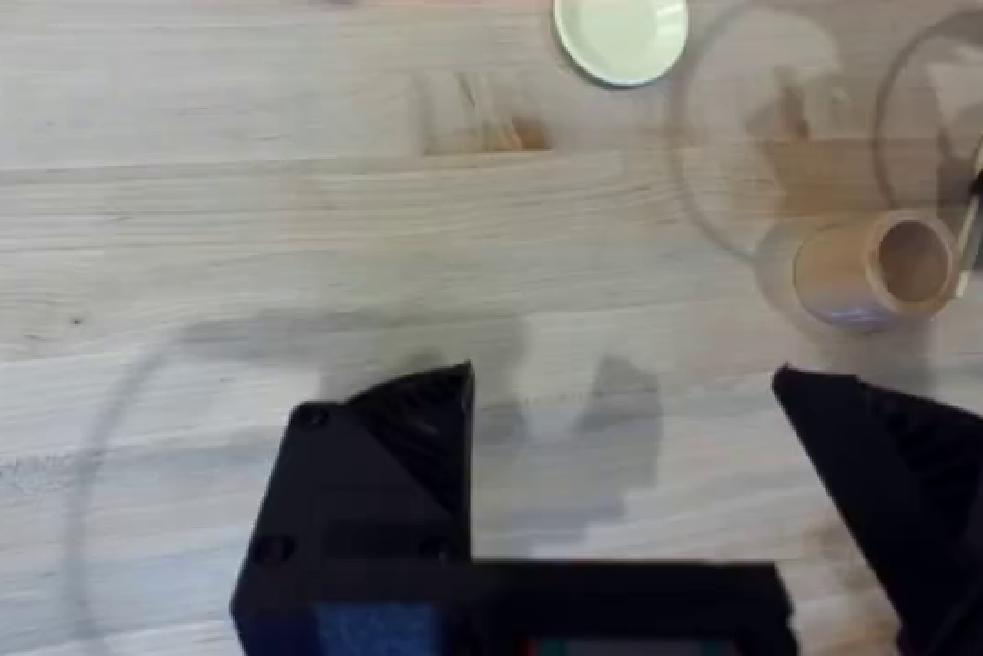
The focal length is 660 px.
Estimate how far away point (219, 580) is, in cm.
33.1
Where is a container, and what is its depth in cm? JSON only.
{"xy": [874, 270], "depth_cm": 34.6}
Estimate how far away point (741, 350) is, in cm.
39.2
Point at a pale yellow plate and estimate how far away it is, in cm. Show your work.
Position in the image: (621, 33)
Endpoints: (559, 43), (685, 43)
Span in pixels = 685 - 559 = 126 px
Real span ≈ 7.4 cm
Distance = focal length · real span / span in pixels = 660 · 7.4 / 126 = 38.8 cm
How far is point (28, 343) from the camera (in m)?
0.318
